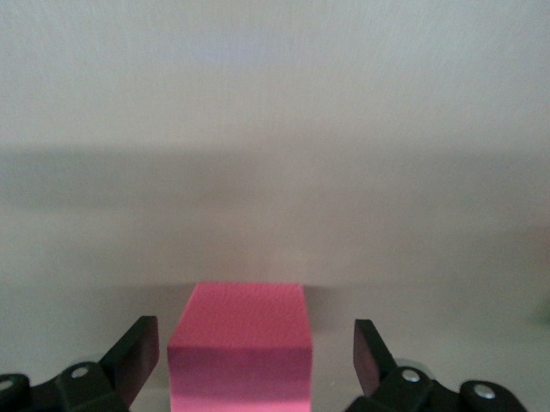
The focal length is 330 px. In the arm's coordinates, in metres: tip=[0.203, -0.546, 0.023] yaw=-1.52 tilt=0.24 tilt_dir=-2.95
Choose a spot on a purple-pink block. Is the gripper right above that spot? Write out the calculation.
Purple-pink block: pixel (241, 339)
Going straight down, the gripper lands at: (256, 335)
Error right in the image: about -0.005 m
Error up in the image: about 0.019 m
Image right, in the arm's axes = (cos(yaw), sin(yaw)) = (cos(-1.52), sin(-1.52)) = (0.051, -0.999)
Image up, in the arm's axes = (-sin(yaw), cos(yaw)) = (0.999, 0.051)
Move = error right * image right + error up * image up = -0.005 * (0.051, -0.999) + 0.019 * (0.999, 0.051) = (0.019, 0.006) m
Target = tip + move = (0.203, -0.546) + (0.019, 0.006) = (0.222, -0.540) m
Length of the move = sqrt(0.019^2 + 0.006^2) = 0.01992 m
Lined up (within 0.02 m)? 0.01992 < 0.02, so yes
